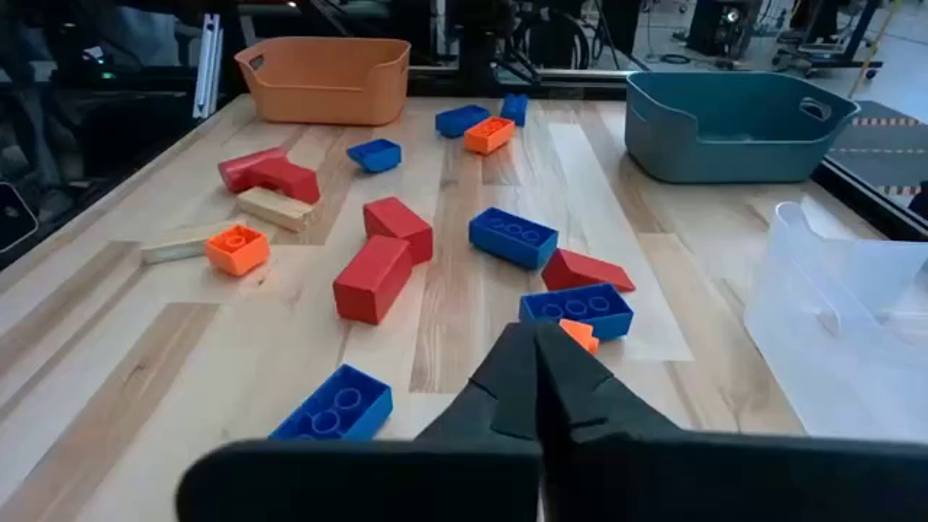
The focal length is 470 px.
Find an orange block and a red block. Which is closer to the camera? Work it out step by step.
Orange block: at (487, 135), depth ~ 53.4 cm
Red block: at (371, 280), depth ~ 30.2 cm
Depths: 30.2 < 53.4
Closer: red block
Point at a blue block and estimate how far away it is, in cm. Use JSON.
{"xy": [342, 413], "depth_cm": 23.1}
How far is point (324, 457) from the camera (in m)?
0.035
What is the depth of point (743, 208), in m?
0.449
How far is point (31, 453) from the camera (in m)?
0.233
